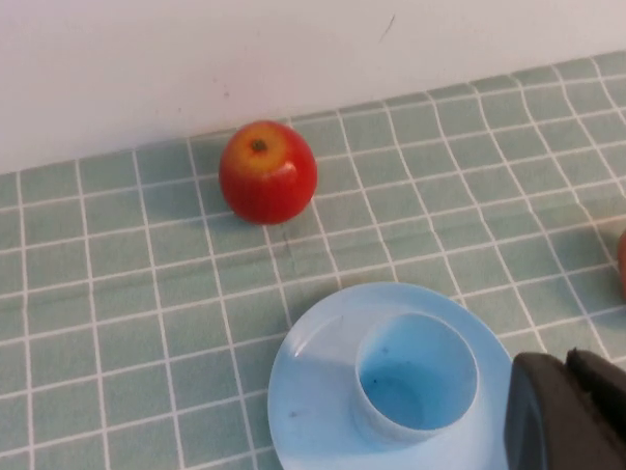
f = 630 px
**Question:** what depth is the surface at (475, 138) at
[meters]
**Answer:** The surface at (475, 138) sits about 0.626m away.

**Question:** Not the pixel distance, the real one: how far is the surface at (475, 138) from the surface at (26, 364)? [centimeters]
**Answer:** Close to 44.6cm.

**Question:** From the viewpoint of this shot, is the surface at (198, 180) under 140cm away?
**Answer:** Yes

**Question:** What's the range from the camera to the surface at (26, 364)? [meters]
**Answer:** Depth: 0.474m.

